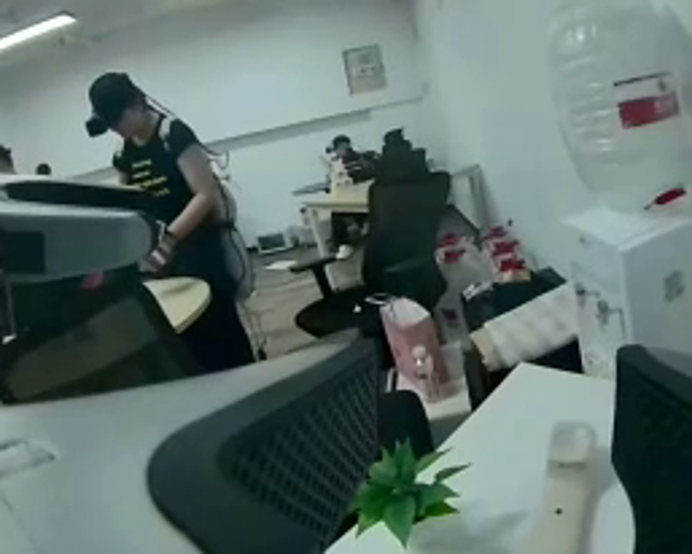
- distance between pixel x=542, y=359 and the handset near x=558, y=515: 3 ft.
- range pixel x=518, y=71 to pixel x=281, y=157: 12 ft.
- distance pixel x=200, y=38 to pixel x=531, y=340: 16 ft.
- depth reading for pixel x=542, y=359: 4 ft.
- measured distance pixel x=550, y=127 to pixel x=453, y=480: 5 ft.
